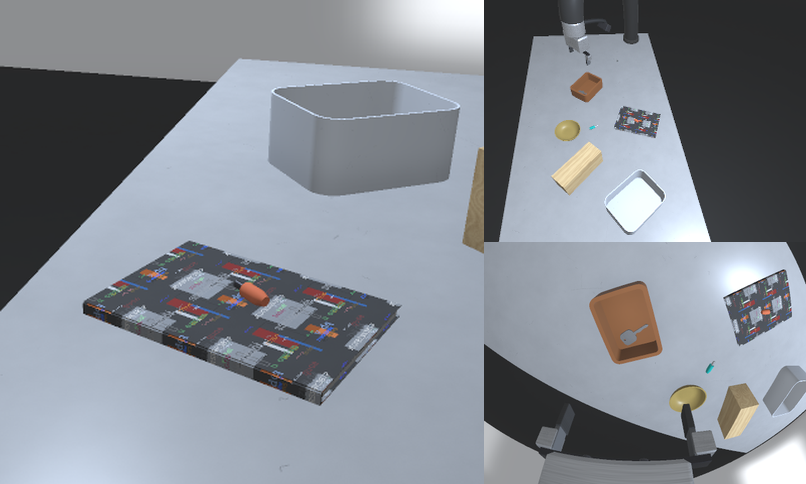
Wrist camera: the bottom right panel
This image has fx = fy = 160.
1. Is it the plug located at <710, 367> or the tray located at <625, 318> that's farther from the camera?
The plug.
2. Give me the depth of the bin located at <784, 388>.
13.6 in.
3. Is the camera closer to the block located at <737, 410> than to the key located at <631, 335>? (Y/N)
N.
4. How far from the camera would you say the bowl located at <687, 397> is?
15.9 in.
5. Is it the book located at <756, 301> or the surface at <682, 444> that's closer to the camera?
The book located at <756, 301>.
